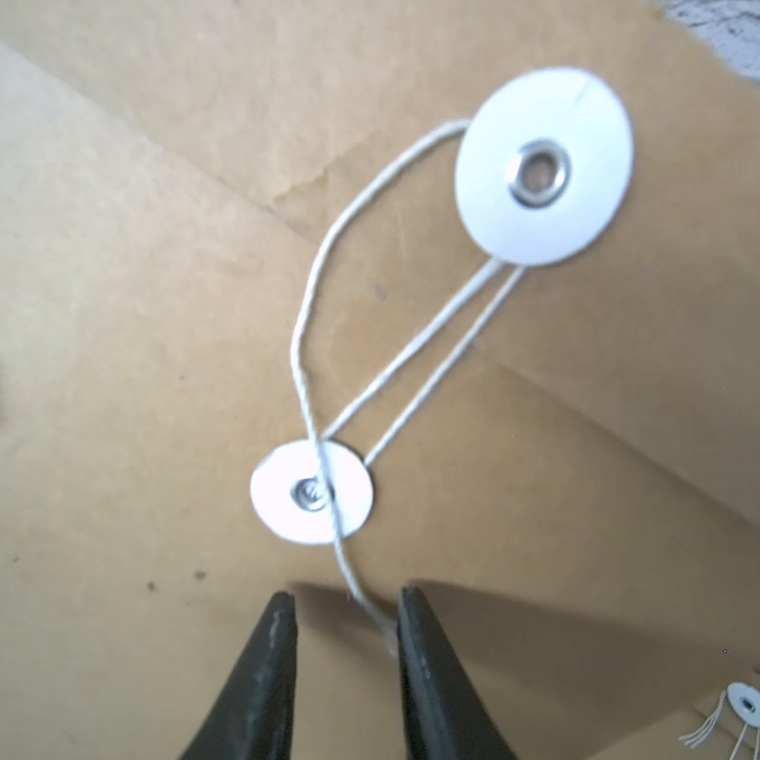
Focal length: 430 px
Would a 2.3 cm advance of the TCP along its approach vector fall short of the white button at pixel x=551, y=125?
no
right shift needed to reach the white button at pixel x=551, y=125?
yes
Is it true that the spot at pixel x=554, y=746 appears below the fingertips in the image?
yes
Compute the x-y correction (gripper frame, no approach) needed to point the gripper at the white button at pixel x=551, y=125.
right by 2.9 cm, up by 9.0 cm
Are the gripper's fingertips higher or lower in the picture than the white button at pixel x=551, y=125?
lower
